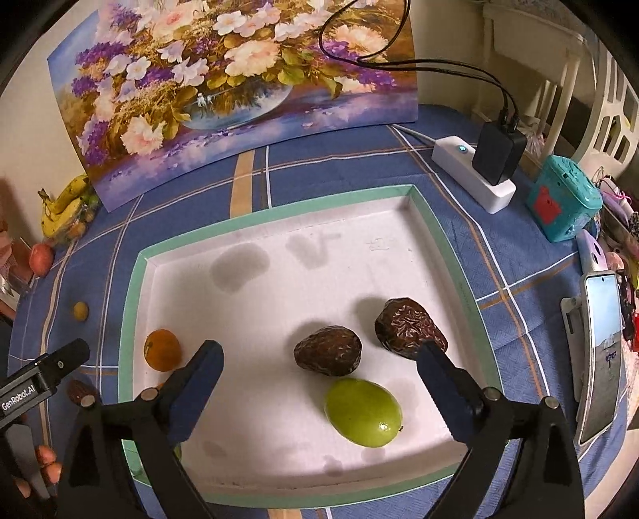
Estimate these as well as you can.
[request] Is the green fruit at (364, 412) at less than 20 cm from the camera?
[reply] yes
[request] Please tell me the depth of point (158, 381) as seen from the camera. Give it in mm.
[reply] It's about 172 mm away.
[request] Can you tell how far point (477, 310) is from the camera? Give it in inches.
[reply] Somewhere near 5.7 in.
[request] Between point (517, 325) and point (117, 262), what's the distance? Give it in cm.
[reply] roughly 46.5 cm
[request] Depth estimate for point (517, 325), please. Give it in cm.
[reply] 15.9 cm.
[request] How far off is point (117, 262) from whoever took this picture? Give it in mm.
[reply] Point (117, 262) sits about 253 mm away.
